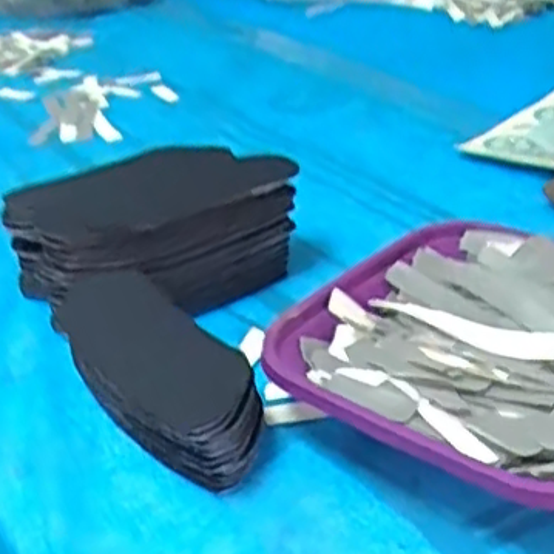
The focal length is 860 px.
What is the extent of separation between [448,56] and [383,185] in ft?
1.648

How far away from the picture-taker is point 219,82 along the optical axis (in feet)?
3.134

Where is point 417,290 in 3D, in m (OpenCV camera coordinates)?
(0.078, 0.008, 0.472)

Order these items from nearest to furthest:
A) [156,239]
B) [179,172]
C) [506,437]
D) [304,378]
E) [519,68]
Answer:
1. [506,437]
2. [304,378]
3. [156,239]
4. [179,172]
5. [519,68]

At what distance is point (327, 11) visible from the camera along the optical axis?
1203 mm

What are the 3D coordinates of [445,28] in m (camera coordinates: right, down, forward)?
(0.225, -0.333, 1.147)

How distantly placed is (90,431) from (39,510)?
0.059m

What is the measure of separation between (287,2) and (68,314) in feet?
2.884

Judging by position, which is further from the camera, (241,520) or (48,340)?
(48,340)

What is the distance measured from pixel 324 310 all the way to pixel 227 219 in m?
0.101

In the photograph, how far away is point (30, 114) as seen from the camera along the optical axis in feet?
2.922

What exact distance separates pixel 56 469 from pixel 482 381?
0.197 meters

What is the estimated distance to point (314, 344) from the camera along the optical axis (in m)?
0.426

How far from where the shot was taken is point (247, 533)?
359 millimetres

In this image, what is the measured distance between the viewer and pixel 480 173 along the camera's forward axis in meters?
0.676

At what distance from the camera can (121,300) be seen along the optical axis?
1.594 feet

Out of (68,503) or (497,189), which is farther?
(497,189)

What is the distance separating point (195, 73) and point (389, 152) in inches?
12.71

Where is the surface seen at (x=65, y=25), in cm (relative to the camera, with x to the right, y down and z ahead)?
(-31.1, -37.2, 130.3)

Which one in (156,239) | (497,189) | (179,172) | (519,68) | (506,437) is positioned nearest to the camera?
(506,437)

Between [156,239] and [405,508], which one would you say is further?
[156,239]

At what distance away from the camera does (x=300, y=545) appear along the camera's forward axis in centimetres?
35.4

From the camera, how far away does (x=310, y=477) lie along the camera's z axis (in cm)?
38.5
